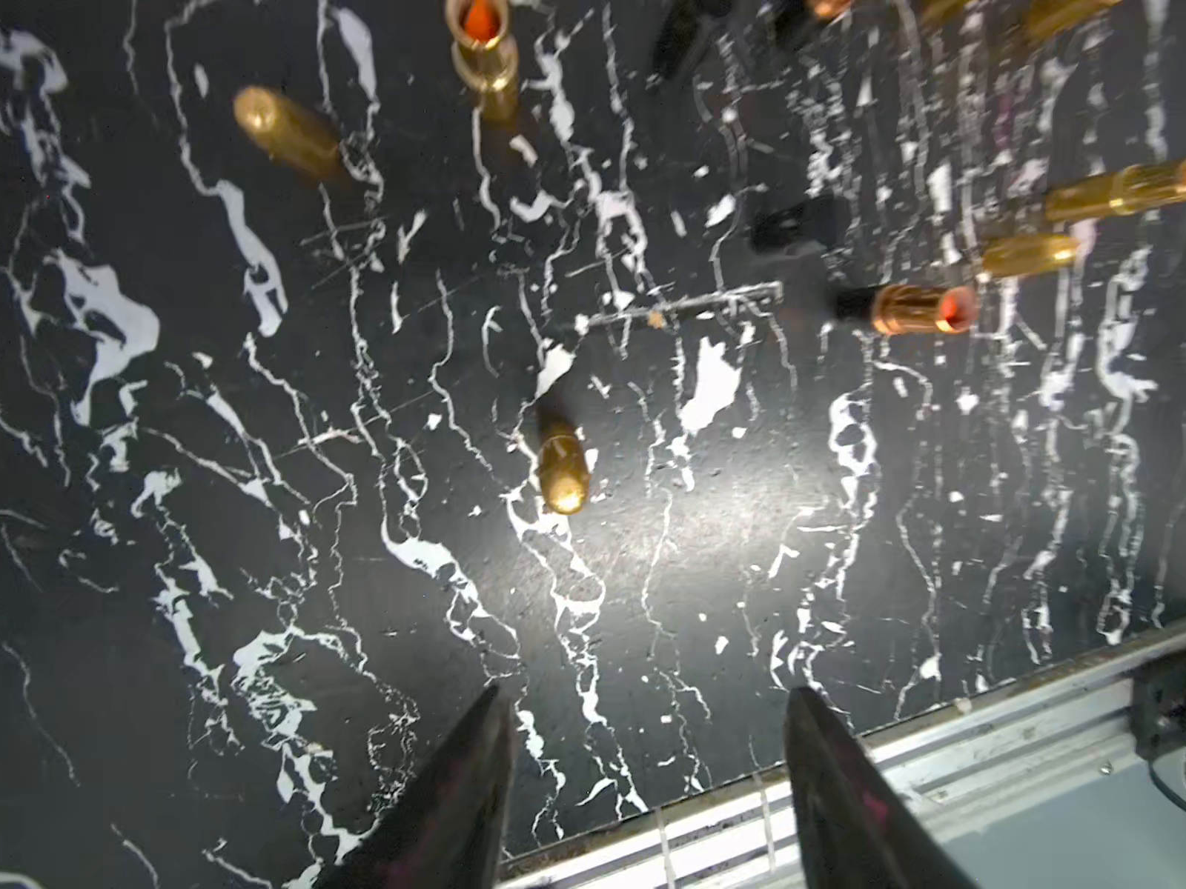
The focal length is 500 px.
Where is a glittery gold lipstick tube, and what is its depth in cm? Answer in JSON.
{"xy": [482, 50], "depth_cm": 14.2}
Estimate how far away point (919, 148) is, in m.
0.233
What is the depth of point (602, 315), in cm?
21.9
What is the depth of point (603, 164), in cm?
20.6
